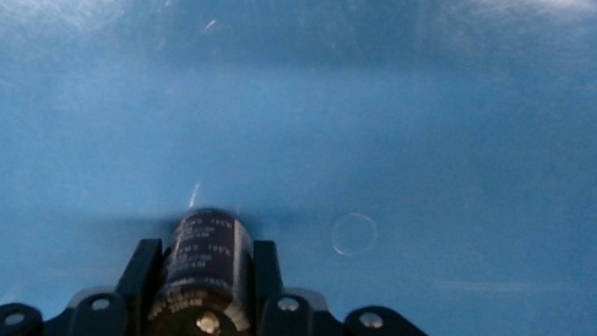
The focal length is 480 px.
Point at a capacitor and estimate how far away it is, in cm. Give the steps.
Pixel: (197, 298)
Edges: (155, 296), (251, 296)
Apparent span = 251 − 155 = 96 px
Actual span ≈ 2.6 cm
Distance = focal length × actual span ÷ apparent span = 480 × 2.6 ÷ 96 = 13.0 cm
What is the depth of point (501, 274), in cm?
16.8
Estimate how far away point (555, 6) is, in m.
0.147
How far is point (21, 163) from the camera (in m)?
0.162
